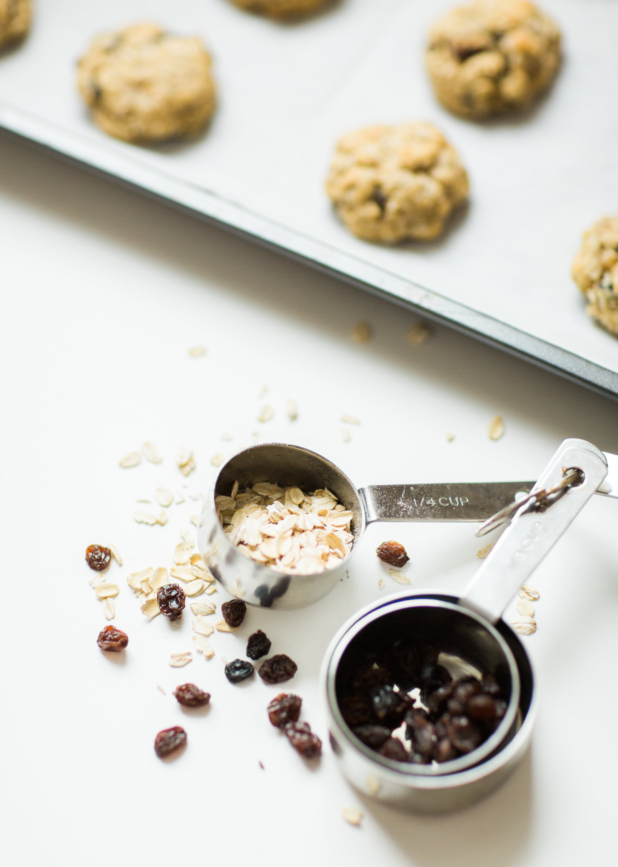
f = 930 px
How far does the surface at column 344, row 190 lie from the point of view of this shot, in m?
about 0.374 m
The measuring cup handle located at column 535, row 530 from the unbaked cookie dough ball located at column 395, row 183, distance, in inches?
about 6.2 in
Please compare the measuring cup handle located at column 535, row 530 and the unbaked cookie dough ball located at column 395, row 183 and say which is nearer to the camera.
the measuring cup handle
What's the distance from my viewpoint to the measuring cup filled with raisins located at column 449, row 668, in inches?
about 11.5 in
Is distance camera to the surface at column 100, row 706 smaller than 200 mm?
no
